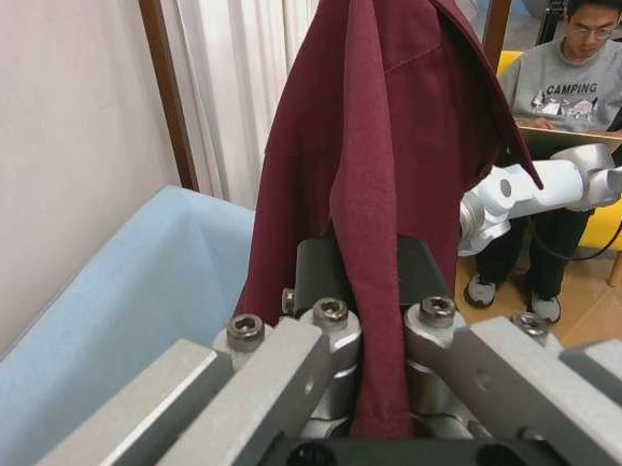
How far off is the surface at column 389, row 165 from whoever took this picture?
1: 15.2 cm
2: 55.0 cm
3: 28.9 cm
1
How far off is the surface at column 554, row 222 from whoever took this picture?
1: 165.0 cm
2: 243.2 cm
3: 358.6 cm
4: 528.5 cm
1
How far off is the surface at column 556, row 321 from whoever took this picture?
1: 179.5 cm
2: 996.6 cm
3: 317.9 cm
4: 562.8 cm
1
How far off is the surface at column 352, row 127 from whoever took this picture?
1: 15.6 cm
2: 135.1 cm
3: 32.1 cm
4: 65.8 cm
1
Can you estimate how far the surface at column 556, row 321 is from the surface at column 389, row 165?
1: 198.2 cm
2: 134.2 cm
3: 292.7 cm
1
